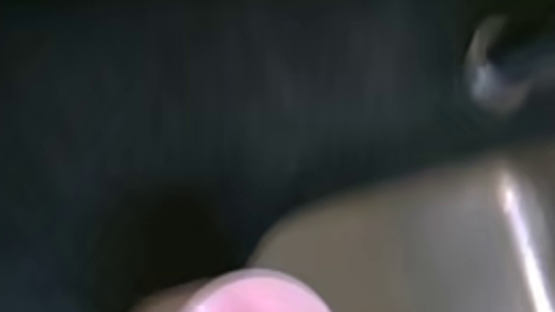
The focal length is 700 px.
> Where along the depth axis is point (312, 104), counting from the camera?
38.5 centimeters.
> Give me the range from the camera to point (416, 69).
43.2 centimeters.
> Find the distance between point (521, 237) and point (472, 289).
5.3 centimeters.
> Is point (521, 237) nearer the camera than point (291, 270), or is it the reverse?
Point (291, 270).
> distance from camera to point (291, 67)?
38.1 centimeters.
